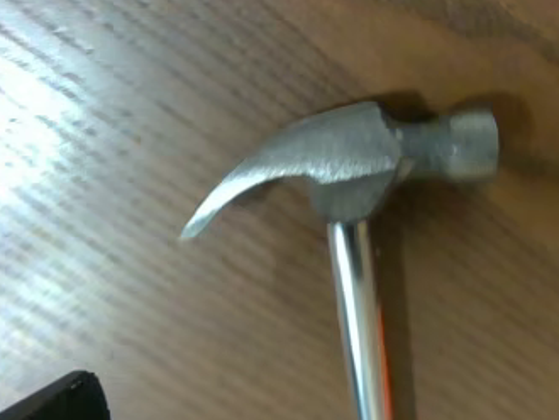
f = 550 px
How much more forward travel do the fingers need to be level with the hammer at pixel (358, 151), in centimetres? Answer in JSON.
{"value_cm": 3.5}
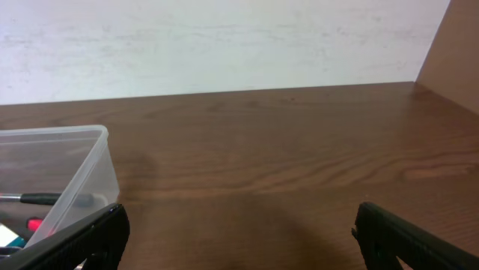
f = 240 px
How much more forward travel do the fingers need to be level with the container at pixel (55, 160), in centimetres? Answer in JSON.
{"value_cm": 20.6}
